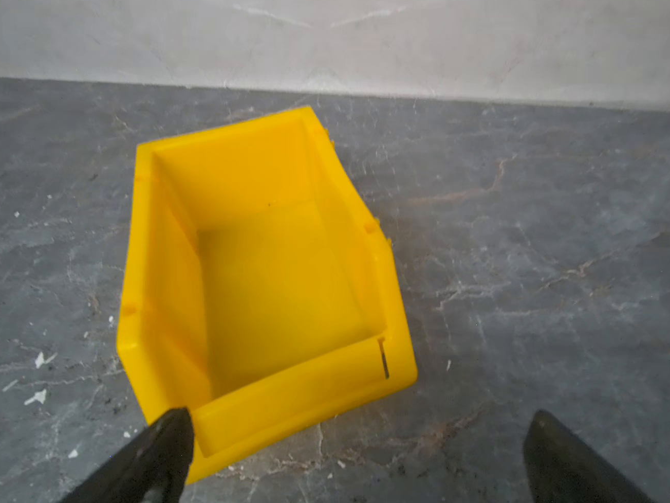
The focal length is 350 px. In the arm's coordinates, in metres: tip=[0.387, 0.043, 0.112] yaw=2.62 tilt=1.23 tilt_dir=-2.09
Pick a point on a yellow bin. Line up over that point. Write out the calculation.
Yellow bin: pixel (264, 335)
Where the gripper would land: (360, 494)
Error right in the picture: about -0.060 m
Error up in the picture: about 0.078 m
Picture right, in the arm's axes = (cos(yaw), sin(yaw)) = (cos(2.62), sin(2.62)) = (-0.867, 0.498)
Picture up, in the arm's axes = (-sin(yaw), cos(yaw)) = (-0.498, -0.867)
Move = error right * picture right + error up * picture up = -0.060 * (-0.867, 0.498) + 0.078 * (-0.498, -0.867) = (0.013, -0.098) m
Target = tip + move = (0.387, 0.043) + (0.013, -0.098) = (0.400, -0.055) m
Distance to move = sqrt(0.013^2 + (-0.098)^2) = 0.099 m
Lined up before the move (within 0.02 m)? 0.099 >= 0.02, so no
